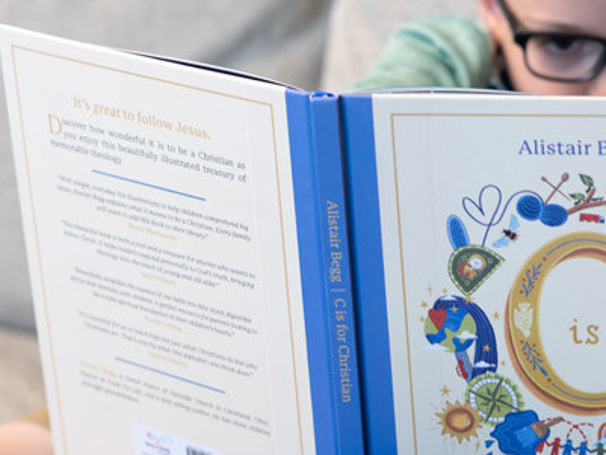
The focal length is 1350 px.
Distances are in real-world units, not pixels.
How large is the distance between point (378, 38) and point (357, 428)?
26.3 inches

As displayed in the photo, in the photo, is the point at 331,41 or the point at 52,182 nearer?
the point at 52,182

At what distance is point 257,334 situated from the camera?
93 cm

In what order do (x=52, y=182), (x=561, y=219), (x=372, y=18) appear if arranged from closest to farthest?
(x=561, y=219)
(x=52, y=182)
(x=372, y=18)

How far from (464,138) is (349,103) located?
75mm

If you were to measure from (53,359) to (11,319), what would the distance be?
2.06 ft

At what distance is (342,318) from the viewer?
2.90 ft

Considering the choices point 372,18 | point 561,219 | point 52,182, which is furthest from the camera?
point 372,18

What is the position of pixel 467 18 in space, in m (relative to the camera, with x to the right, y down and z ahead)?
(0.17, -0.22, 1.40)

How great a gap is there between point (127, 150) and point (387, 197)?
0.20 m

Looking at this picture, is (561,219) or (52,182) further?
(52,182)

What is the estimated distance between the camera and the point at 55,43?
0.95m

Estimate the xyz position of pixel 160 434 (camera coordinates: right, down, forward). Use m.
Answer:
(-0.11, 0.16, 1.02)

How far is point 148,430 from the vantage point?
1.03m

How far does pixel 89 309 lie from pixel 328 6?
68cm

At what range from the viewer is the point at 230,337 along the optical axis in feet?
3.08

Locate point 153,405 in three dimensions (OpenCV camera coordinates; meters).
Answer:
(-0.11, 0.13, 1.02)

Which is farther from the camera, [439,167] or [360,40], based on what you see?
[360,40]

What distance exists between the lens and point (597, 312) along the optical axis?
836 mm

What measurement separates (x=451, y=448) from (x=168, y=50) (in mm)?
813

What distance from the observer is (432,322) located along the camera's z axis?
87 cm

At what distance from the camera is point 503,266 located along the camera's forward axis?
84cm

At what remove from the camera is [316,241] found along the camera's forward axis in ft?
2.86
